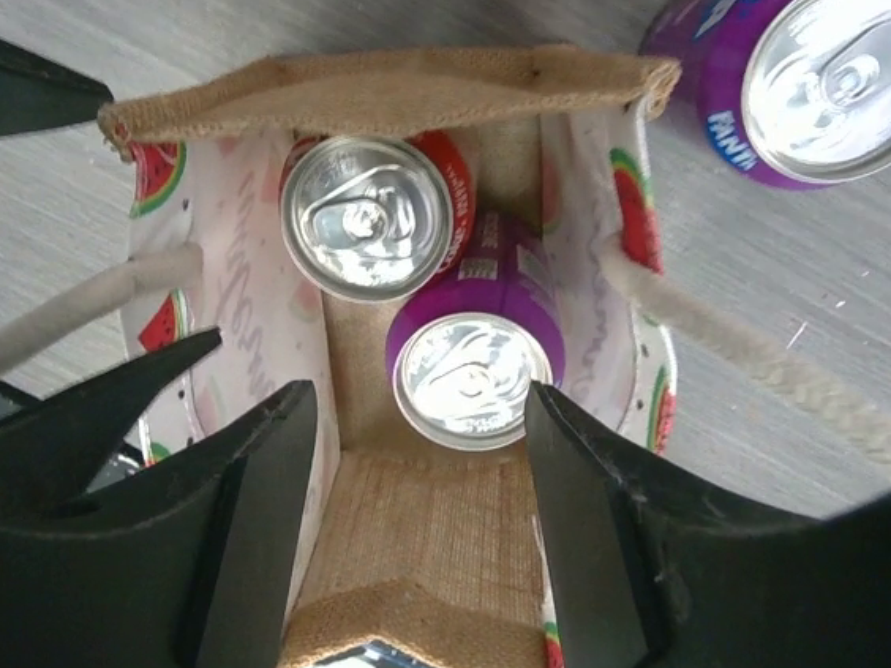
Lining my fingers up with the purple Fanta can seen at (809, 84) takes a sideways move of 10.4 cm right.
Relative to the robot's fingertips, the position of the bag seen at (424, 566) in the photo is lower.
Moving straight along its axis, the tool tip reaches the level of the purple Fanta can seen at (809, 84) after 7.1 cm.
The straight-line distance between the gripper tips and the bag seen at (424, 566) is 13.4 cm.
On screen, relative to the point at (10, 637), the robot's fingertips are higher.
